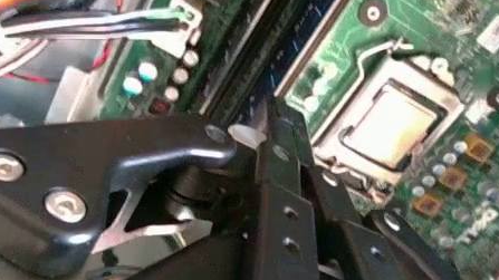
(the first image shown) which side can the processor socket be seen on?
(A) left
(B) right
B
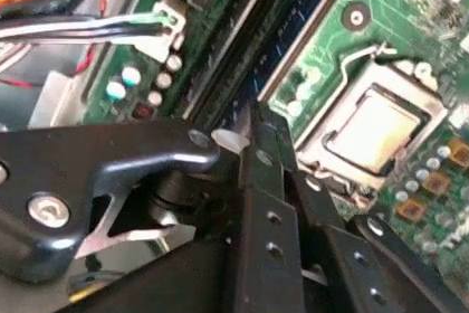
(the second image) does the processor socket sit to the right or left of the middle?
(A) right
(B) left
A
